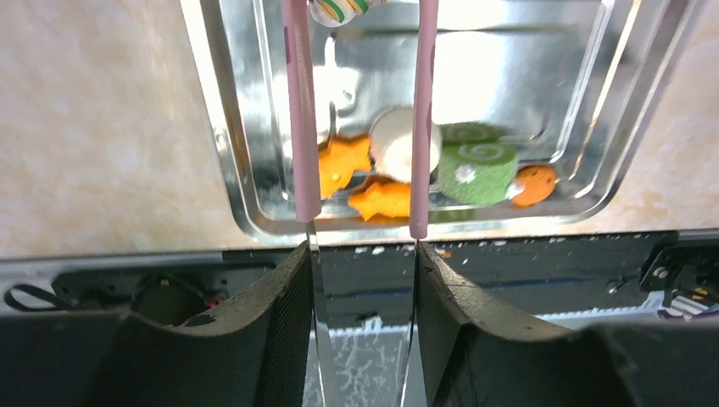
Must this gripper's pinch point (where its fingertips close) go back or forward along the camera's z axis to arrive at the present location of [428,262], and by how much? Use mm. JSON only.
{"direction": "back", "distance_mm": 27}

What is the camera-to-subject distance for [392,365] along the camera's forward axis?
0.461 m

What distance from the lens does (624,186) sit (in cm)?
35.3

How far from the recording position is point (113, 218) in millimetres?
306

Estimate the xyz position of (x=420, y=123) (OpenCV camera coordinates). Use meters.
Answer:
(0.020, -0.029, 0.131)

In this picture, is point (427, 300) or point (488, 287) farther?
point (488, 287)

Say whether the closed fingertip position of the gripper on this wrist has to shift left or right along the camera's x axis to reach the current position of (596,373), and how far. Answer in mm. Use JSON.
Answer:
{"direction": "right", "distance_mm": 26}

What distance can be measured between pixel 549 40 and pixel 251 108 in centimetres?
22.5

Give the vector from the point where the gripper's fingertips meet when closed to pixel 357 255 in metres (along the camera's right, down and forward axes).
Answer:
(-0.008, 0.032, 0.211)

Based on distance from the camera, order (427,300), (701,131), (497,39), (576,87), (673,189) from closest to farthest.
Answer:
(427,300), (497,39), (576,87), (701,131), (673,189)

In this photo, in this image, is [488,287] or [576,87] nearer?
[576,87]

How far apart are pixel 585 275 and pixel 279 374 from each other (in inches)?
16.92

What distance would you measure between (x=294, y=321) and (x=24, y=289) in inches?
14.26

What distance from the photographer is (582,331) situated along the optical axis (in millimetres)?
41

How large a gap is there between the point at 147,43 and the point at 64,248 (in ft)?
0.671

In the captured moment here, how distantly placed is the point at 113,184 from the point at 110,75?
0.088 meters

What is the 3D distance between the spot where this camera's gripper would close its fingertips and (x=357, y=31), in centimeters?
16.8

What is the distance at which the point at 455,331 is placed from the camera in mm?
85

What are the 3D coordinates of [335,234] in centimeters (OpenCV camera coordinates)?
(-2.7, 2.8, 33.4)

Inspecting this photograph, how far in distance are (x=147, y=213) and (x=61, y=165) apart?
0.224ft

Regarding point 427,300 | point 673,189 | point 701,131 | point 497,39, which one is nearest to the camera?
point 427,300

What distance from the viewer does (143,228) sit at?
0.316 metres

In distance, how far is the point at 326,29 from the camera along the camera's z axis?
0.245m

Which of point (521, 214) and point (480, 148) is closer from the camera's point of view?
point (480, 148)

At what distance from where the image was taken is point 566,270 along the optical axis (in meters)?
0.408

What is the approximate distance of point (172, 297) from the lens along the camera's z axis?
323mm

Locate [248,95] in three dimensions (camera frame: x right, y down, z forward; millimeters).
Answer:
(-84, -78, 262)
